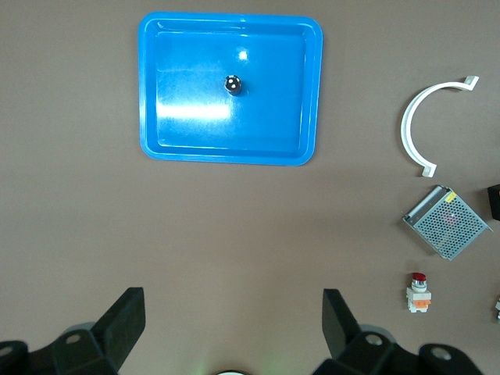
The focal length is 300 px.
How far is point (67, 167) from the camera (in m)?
0.615
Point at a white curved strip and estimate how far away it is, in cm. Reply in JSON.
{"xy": [430, 168], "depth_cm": 58.0}
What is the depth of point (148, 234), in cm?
63.8
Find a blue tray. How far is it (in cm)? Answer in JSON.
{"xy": [193, 120], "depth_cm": 59.4}
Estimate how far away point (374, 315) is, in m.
0.662
